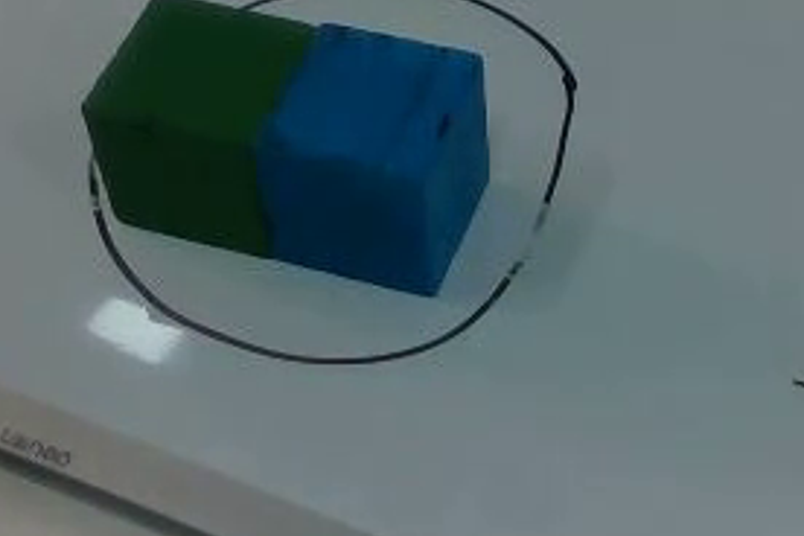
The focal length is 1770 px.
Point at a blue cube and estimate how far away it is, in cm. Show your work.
Location: (374, 138)
Edge pixels: (344, 275), (403, 38)
Apparent size = sqrt((403 - 344)^2 + (275 - 38)^2) = 244 px
Real size ≈ 6.7 cm
Distance = focal length * real size / apparent size = 1770 * 6.7 / 244 = 48.6 cm
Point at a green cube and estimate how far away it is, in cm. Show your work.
Location: (182, 106)
Edge pixels: (165, 230), (211, 4)
Apparent size = sqrt((211 - 165)^2 + (230 - 4)^2) = 231 px
Real size ≈ 6.4 cm
Distance = focal length * real size / apparent size = 1770 * 6.4 / 231 = 49.0 cm
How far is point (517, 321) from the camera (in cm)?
48.4
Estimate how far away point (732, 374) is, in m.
0.470
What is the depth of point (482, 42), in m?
0.559
